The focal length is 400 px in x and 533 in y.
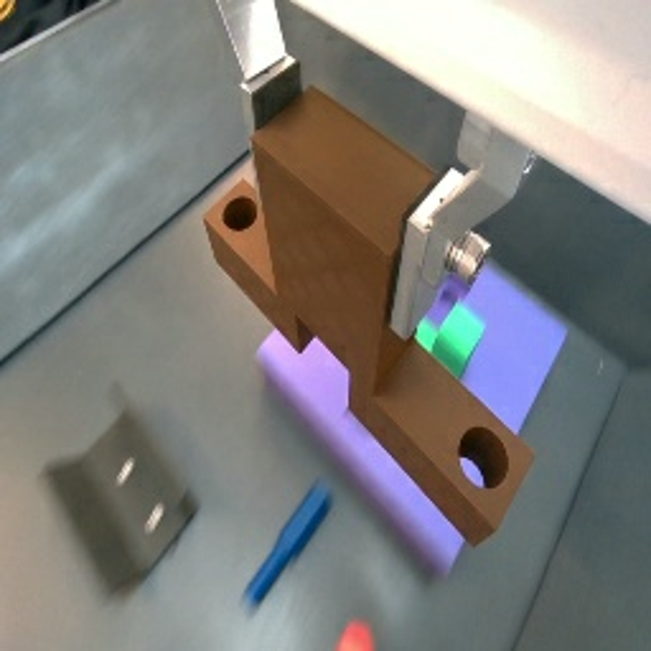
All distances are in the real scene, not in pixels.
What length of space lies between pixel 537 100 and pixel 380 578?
365mm

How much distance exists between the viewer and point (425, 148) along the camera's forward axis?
52.2 cm

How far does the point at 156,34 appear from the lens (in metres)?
0.529

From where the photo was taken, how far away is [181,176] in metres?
0.550

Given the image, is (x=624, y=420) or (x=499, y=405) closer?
(x=499, y=405)

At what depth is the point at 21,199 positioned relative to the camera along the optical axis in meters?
0.461

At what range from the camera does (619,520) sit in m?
0.346

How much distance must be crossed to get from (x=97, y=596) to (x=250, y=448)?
0.549 feet

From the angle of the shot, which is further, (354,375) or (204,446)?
(204,446)

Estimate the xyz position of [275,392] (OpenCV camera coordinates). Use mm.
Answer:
(-47, 56, 442)

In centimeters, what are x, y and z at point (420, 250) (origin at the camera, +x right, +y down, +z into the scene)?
(2.8, -1.5, 10.8)

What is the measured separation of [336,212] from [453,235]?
1.38 inches

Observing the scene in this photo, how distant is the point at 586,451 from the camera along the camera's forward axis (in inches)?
16.37

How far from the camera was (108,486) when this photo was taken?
39.3 centimetres

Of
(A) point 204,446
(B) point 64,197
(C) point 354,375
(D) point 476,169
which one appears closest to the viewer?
(D) point 476,169

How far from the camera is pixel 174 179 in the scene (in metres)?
0.545

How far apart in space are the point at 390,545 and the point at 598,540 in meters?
0.182

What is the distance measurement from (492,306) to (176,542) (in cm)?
36.9

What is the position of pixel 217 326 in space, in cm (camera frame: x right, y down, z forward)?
(-12.1, 0.1, 47.7)

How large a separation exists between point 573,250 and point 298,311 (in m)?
0.404

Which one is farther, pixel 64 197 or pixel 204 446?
pixel 64 197

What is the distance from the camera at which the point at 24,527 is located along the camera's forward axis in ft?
1.255

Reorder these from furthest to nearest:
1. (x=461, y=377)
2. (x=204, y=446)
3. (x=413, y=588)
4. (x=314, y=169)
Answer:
(x=204, y=446) → (x=461, y=377) → (x=413, y=588) → (x=314, y=169)
